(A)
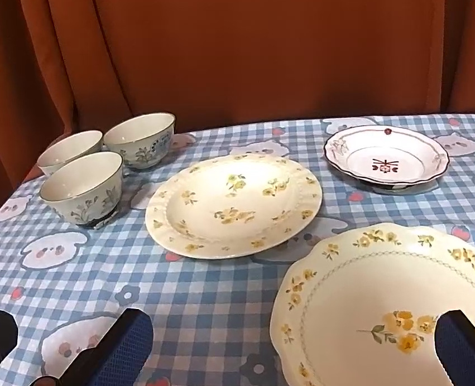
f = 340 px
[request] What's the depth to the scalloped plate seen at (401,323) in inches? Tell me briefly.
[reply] Roughly 9.6 inches.
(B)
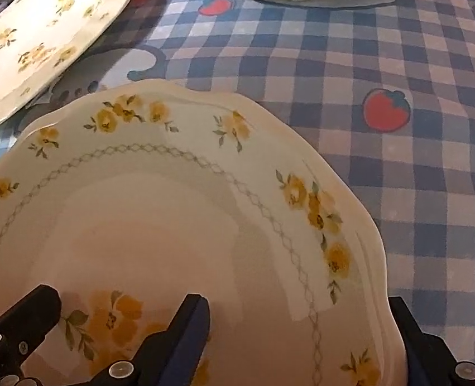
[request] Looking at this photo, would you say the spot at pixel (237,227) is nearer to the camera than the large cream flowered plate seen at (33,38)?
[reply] yes
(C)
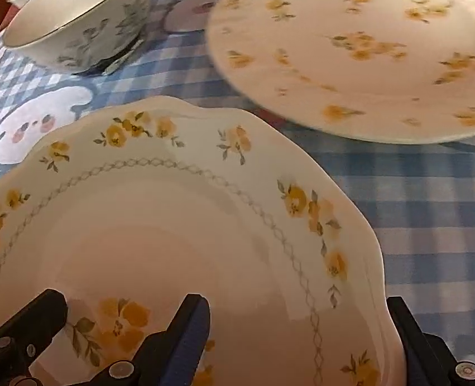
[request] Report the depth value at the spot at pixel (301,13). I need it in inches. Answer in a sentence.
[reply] The camera is 8.7 inches from the spot at pixel (301,13).
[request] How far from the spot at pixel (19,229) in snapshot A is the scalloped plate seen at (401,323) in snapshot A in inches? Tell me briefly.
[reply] ~21.7 inches
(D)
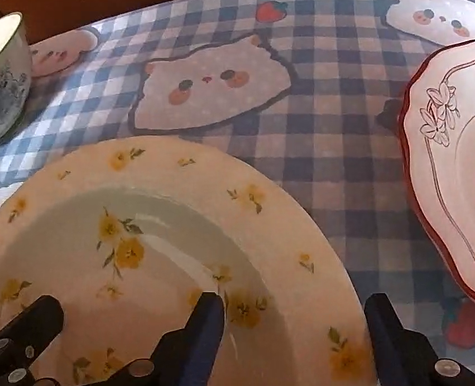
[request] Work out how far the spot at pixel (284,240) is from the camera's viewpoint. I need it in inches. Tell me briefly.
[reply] Approximately 4.5 inches.
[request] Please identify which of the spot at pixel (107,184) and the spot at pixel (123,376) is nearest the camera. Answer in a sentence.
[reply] The spot at pixel (123,376) is the nearer one.
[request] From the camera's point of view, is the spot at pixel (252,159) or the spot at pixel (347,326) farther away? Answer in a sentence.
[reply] The spot at pixel (252,159) is the more distant one.
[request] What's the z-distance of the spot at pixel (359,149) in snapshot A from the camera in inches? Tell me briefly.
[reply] Around 19.4 inches.
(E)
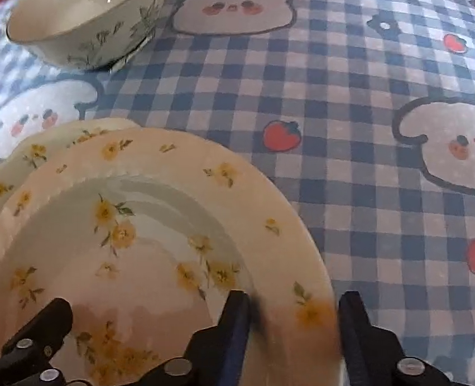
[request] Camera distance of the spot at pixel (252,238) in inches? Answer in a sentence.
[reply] The camera is 4.8 inches from the spot at pixel (252,238).
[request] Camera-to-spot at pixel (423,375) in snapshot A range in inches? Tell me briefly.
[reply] Somewhere near 7.9 inches.
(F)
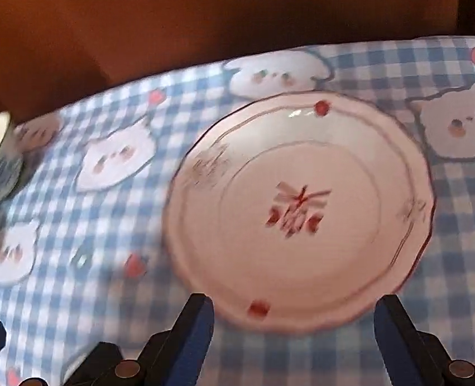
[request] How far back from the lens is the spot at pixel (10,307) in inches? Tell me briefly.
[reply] Depth: 11.3 inches.
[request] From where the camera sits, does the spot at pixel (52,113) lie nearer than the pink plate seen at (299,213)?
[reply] no
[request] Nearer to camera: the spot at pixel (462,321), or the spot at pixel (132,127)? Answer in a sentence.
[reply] I'd say the spot at pixel (462,321).
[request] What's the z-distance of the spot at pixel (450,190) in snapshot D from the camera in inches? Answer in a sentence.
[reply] The depth is 4.7 inches.
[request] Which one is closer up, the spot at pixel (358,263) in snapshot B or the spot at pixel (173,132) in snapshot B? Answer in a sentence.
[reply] The spot at pixel (358,263) in snapshot B is nearer the lens.
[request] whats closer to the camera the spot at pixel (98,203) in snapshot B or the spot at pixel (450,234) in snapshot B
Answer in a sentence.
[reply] The spot at pixel (450,234) in snapshot B is nearer the lens.
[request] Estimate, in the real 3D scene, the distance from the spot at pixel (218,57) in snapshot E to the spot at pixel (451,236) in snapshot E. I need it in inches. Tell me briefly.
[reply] About 7.7 inches, straight-line.
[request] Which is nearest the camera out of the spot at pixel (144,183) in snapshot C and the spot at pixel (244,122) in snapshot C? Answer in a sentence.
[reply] It looks like the spot at pixel (244,122) in snapshot C is nearer.
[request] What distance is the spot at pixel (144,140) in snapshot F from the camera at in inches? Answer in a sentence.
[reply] The spot at pixel (144,140) in snapshot F sits about 13.1 inches away.
